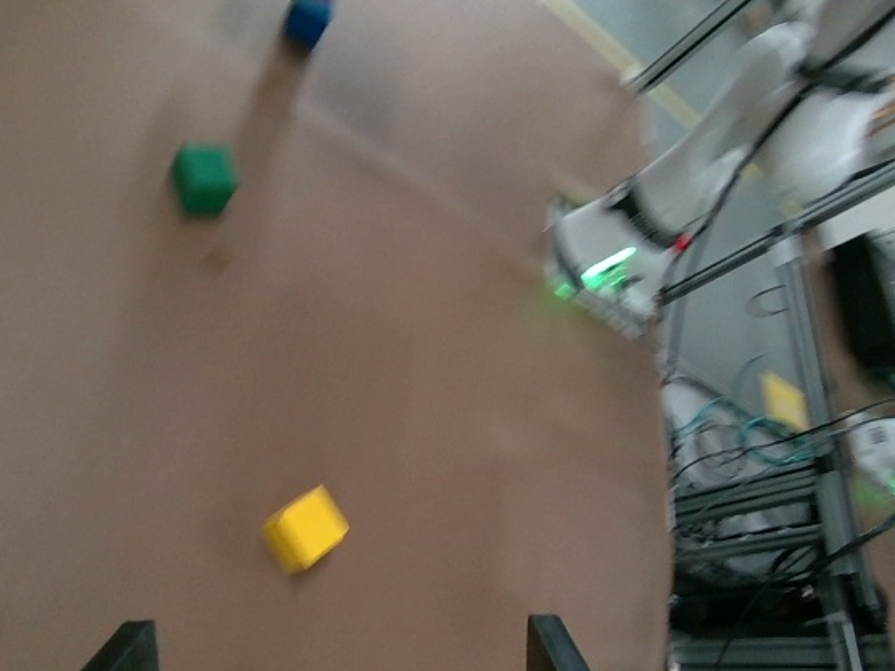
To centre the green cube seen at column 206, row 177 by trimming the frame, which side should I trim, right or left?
right
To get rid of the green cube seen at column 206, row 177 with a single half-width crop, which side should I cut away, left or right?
left
